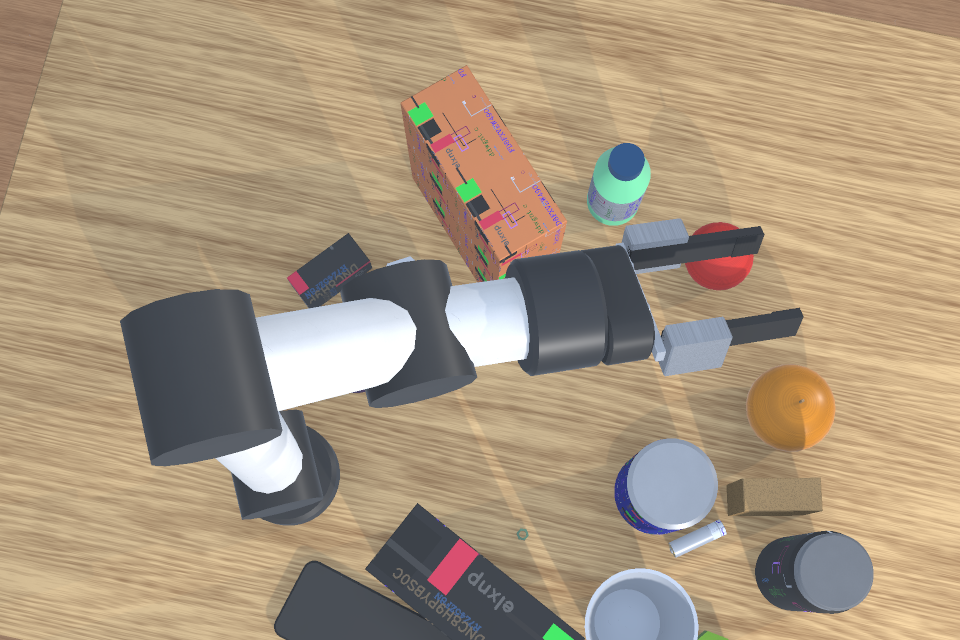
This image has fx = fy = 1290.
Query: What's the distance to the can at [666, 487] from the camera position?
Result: 1042 mm.
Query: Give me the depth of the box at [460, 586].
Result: 932 mm.
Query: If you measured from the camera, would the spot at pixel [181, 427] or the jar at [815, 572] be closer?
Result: The spot at pixel [181, 427].
